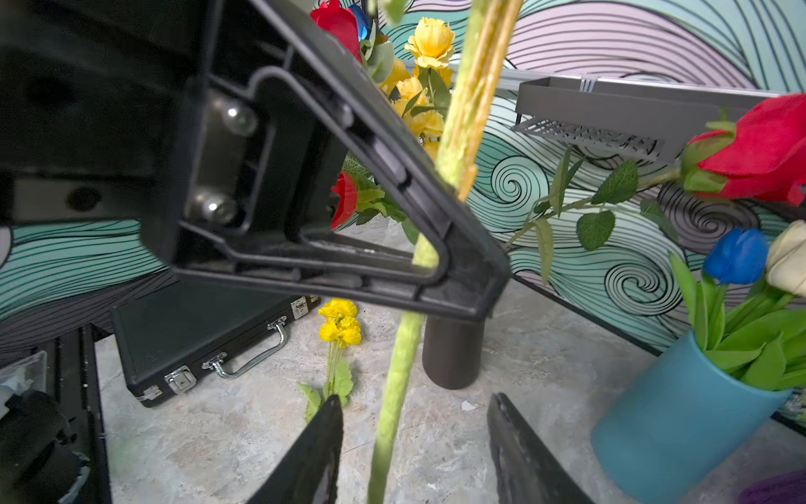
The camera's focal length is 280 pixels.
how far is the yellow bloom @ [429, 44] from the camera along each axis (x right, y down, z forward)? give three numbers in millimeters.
(22, -212, 313)

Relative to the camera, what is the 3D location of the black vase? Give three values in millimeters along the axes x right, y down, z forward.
(73, 170, 434)

